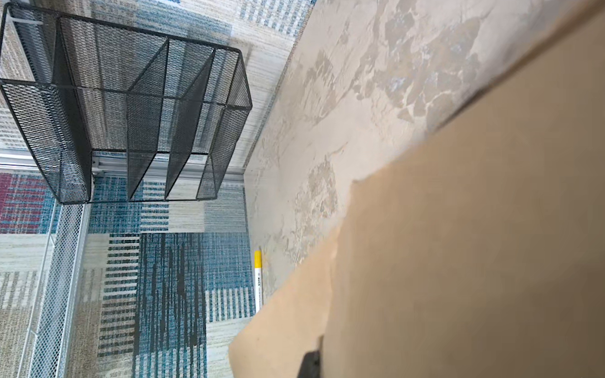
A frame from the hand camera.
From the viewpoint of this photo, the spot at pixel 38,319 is 24.4 in away.
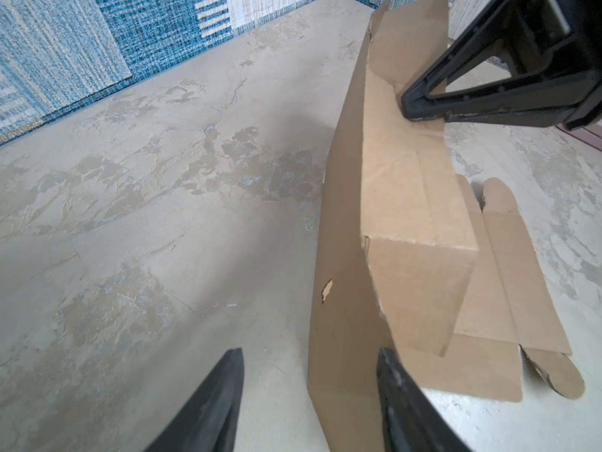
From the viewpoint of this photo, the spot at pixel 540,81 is 4.5 in away.
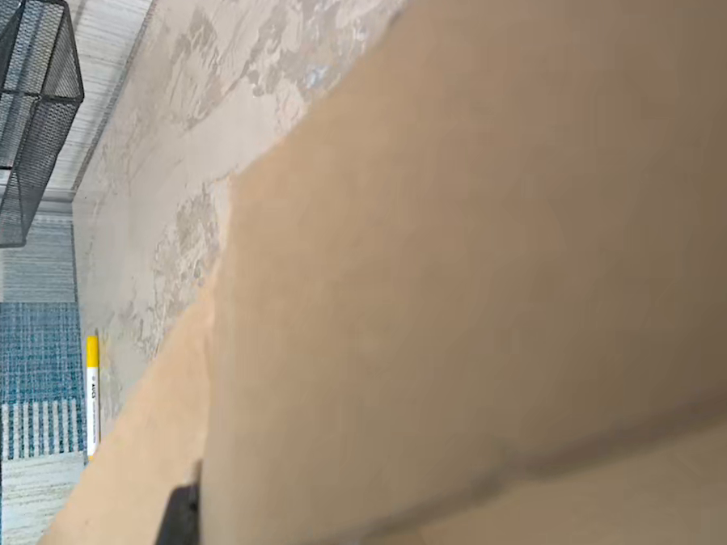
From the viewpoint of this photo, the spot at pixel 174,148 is 19.2 in away.
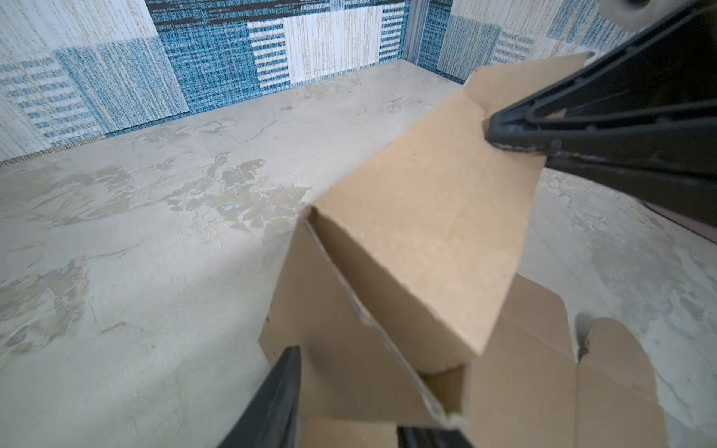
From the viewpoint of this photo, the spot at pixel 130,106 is 15.8 in away.
